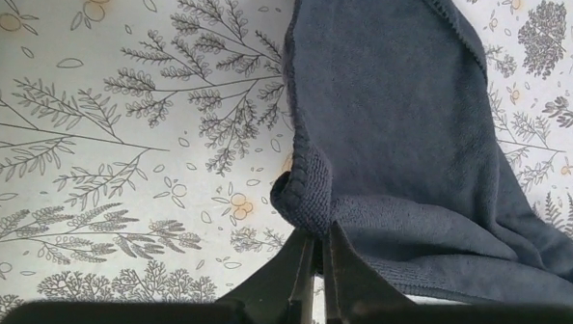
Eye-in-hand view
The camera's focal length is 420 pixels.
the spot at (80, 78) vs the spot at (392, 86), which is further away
spot at (392, 86)
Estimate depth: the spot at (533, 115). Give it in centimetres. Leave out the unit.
34.5
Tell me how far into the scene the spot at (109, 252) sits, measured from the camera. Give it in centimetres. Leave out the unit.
25.0
